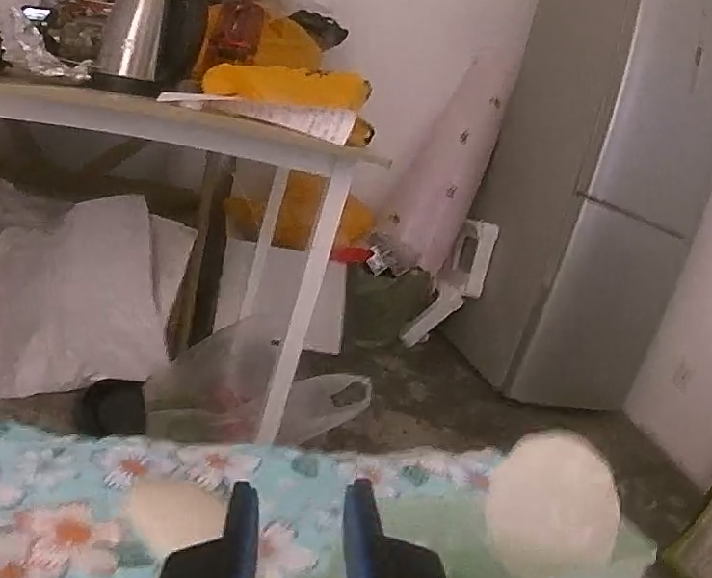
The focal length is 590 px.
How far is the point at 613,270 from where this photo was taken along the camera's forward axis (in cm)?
187.5

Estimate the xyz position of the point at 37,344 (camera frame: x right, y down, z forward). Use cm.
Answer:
(-72.1, 11.2, 120.6)

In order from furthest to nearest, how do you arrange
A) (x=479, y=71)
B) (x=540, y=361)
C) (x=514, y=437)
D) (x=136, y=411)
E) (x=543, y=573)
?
(x=479, y=71) > (x=540, y=361) > (x=514, y=437) > (x=136, y=411) > (x=543, y=573)

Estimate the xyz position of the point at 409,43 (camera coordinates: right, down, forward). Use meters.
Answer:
(0.210, -0.894, 2.031)

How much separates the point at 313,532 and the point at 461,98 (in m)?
1.999

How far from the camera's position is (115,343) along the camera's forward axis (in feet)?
4.334

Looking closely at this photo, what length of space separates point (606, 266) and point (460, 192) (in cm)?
59.6

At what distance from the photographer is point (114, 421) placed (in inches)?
46.73

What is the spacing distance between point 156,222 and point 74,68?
0.586 metres

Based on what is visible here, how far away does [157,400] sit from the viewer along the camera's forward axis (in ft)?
4.121

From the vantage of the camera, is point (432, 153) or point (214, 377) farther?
point (432, 153)

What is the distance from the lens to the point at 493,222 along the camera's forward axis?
2161mm

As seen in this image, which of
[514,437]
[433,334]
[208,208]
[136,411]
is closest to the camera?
[136,411]

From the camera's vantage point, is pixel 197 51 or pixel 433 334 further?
pixel 433 334

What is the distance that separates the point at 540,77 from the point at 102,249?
1.601 m

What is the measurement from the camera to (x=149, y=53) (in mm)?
847

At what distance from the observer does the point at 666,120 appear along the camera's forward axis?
5.639 feet

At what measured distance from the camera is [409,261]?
2057 mm

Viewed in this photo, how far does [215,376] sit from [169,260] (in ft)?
1.013

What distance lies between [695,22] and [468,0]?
32.83 inches

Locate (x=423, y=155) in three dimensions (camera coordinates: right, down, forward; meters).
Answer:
(0.254, -0.497, 2.167)

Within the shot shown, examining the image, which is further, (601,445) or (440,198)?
(440,198)

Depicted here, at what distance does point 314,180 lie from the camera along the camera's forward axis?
2.004 m
